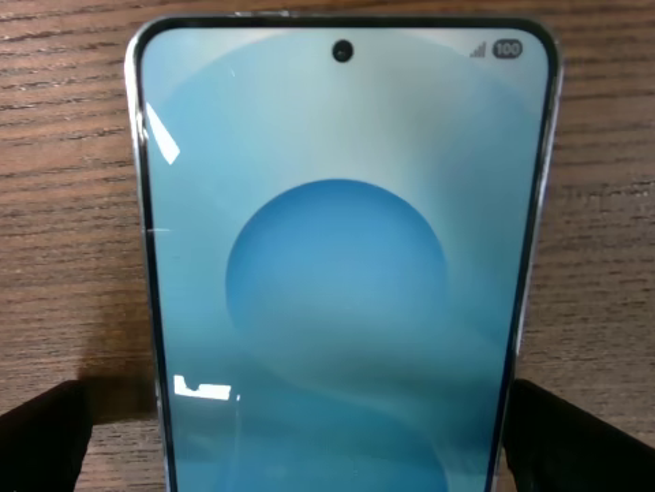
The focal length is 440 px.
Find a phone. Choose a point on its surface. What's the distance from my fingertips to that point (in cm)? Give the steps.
Where the fingertips would meet: pixel (296, 403), depth ≈ 9.5 cm
Phone: pixel (344, 134), depth ≈ 7.6 cm
Forward = object depth − fingertip depth = 7.6 − 9.5 = -1.9 cm
Right of the fingertips ≈ 0.8 cm
Down from the fingertips ≈ -5.3 cm
Distance = √(forward² + right² + down²) = √((-1.9)² + 0.8² + (-5.3)²) = 5.7 cm
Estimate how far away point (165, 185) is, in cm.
7.9
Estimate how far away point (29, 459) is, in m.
0.07
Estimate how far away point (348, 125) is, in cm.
7.6
